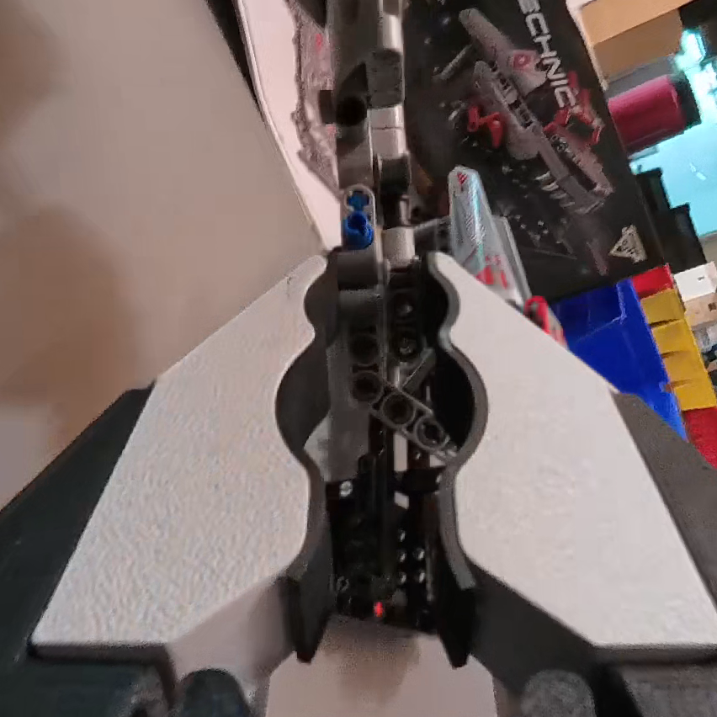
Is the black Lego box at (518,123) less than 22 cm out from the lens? No
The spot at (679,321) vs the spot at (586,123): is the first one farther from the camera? Yes
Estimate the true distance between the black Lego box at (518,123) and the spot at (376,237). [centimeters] 34.9
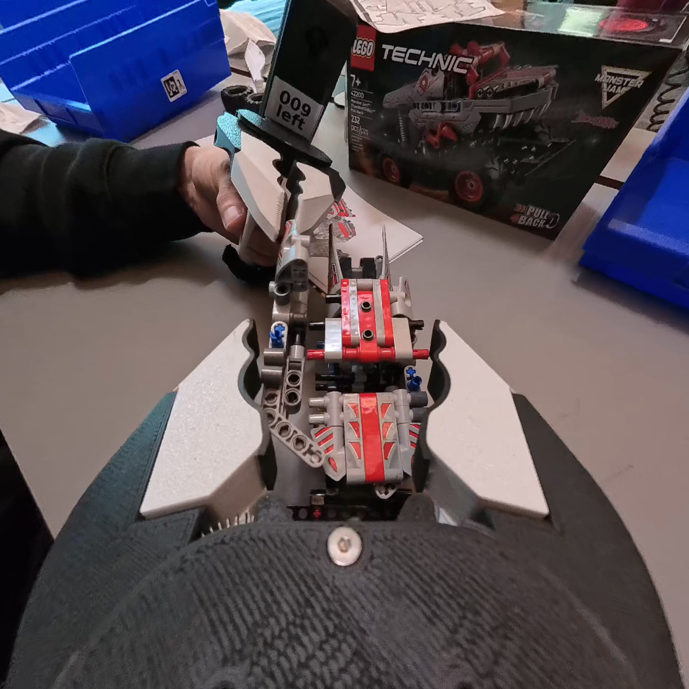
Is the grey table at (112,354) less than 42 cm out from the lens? Yes
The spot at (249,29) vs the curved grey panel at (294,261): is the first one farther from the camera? Yes
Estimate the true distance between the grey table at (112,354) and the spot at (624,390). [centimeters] 39.9
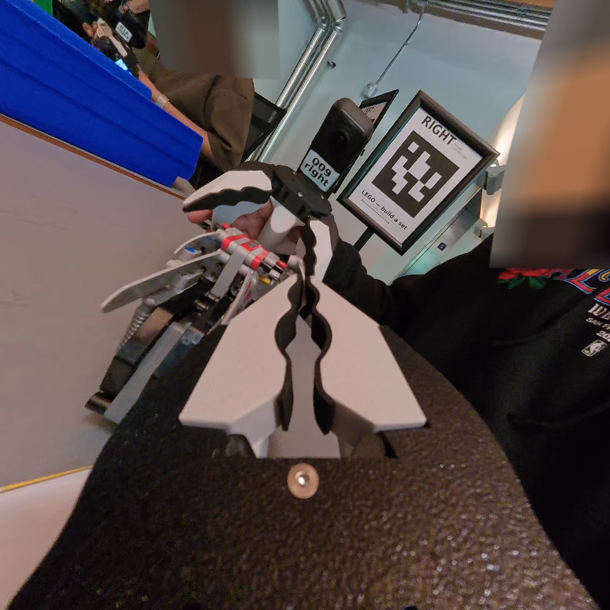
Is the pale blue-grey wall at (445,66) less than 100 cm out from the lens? No
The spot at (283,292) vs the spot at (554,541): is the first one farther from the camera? No
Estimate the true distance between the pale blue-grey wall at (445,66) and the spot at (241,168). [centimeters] 341.3
